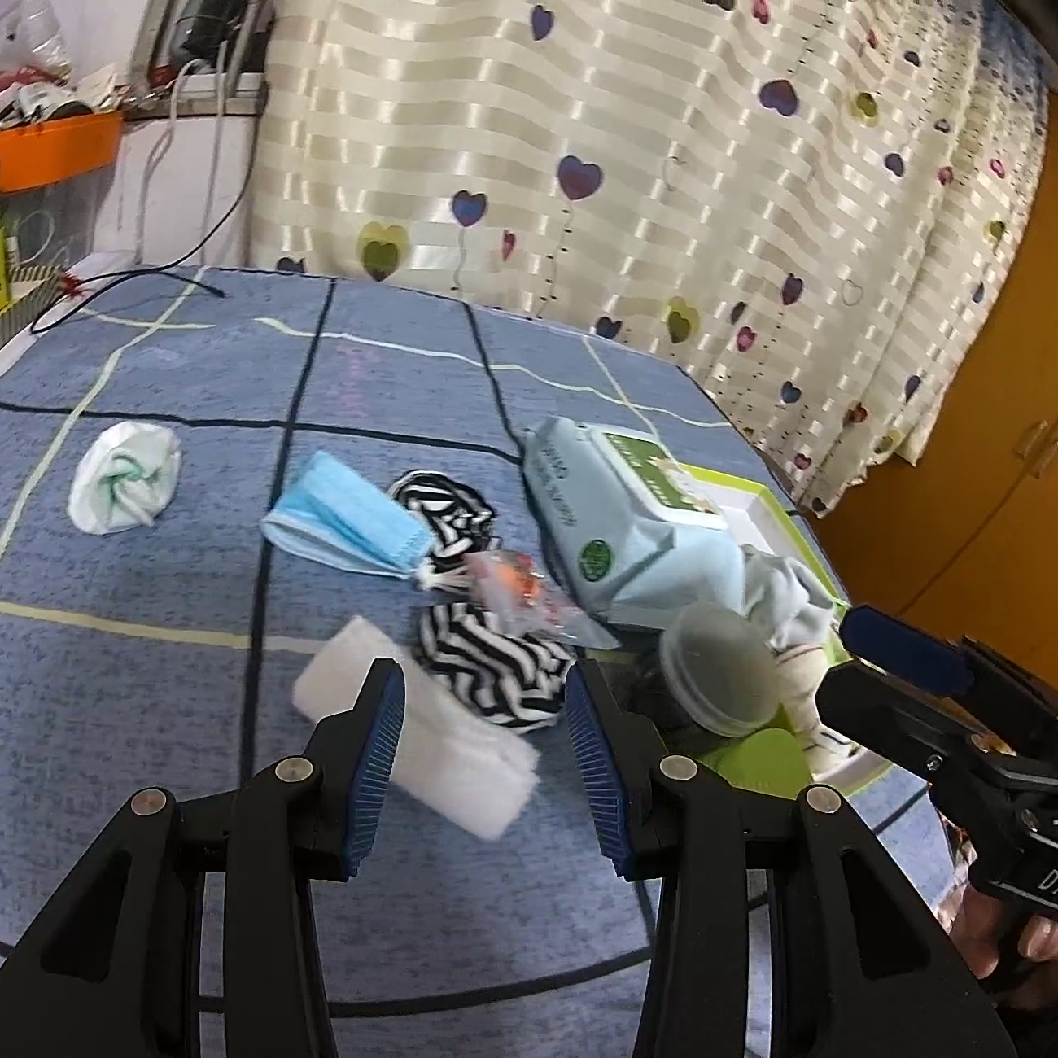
**Give me the width of the blue face mask, please.
A: 1.9 inches
B: 1.1 inches
C: 0.6 inches**
A: 1.9 inches

**depth of the folded white cloth at (417, 732)
A: 15.3 inches
B: 31.8 inches
C: 7.4 inches**
C: 7.4 inches

**What distance is the blue checked bedspread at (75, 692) from the camera at?
A: 6.2 inches
B: 9.9 inches
C: 3.9 inches**
A: 6.2 inches

**Estimate the camera's range to the pale green-and-white rolled cloth at (124, 479).
A: 3.7 inches
B: 7.7 inches**
B: 7.7 inches

